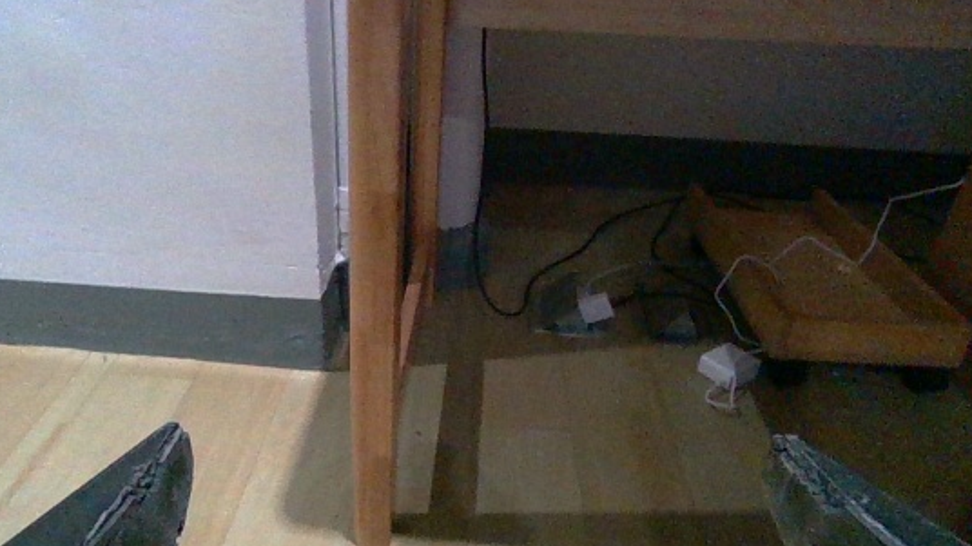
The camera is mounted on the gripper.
How far are the fingers' ends from the desk leg located at (374, 222)? I need it in inches. Return JSON.
Answer:
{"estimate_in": 16.9}
